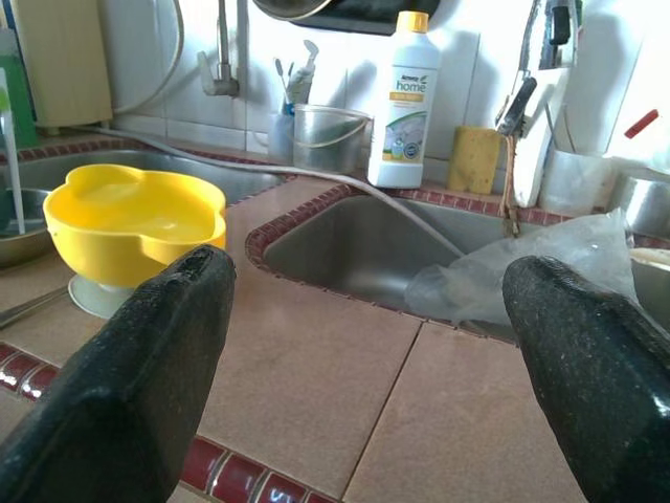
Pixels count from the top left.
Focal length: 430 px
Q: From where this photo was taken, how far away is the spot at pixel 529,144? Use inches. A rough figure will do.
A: About 21 inches from the camera.
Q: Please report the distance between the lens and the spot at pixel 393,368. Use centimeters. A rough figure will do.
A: Close to 24 centimeters.
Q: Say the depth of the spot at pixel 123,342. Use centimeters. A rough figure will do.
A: Its depth is about 6 centimeters.
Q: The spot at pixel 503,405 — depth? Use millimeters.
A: Roughly 214 millimeters.
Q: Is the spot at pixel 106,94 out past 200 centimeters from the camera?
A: No
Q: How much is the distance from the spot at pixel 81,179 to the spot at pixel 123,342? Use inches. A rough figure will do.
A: 11 inches
